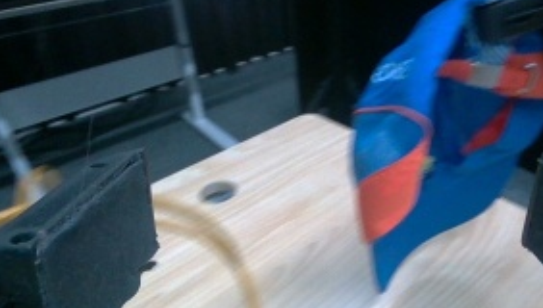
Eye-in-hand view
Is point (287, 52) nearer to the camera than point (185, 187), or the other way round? point (185, 187)
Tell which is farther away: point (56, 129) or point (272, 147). point (56, 129)
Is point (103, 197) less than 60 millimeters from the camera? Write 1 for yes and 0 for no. 0
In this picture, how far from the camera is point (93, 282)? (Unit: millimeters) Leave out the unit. 75
